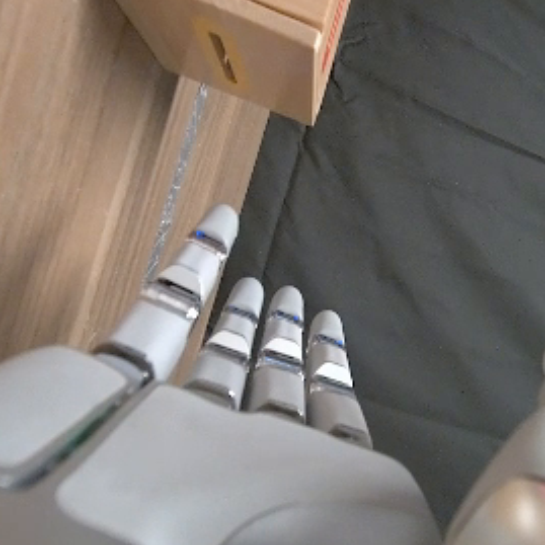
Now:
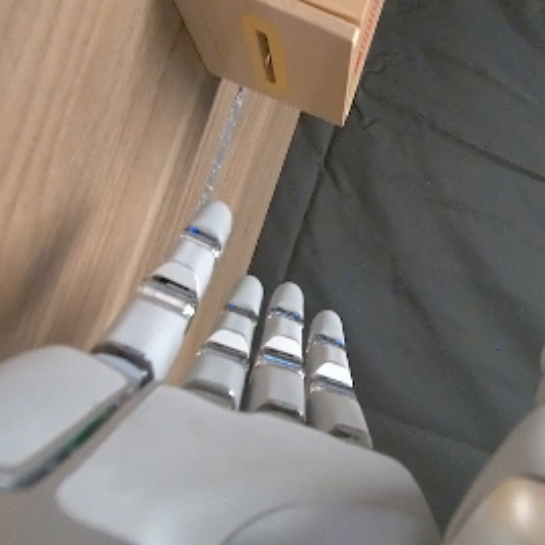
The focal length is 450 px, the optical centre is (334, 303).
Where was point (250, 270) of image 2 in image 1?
[229, 259]
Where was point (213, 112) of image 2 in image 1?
[173, 111]
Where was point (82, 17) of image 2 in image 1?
out of view
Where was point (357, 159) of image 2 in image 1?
[337, 137]
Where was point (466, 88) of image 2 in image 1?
[450, 58]
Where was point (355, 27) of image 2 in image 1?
[317, 31]
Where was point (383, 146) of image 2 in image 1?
[365, 124]
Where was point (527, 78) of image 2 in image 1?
[513, 46]
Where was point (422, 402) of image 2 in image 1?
[408, 386]
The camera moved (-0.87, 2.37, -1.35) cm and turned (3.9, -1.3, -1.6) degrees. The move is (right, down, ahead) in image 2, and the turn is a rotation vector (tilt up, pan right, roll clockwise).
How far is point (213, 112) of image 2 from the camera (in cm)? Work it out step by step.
In image 1: (173, 111)
Lens distortion: small, but non-square pixels can throw off triangulation
Estimated depth ≈ 29.7 cm
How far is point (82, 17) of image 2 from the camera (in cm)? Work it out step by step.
In image 1: out of view, so can't triangulate
Estimated depth ≈ 15.3 cm
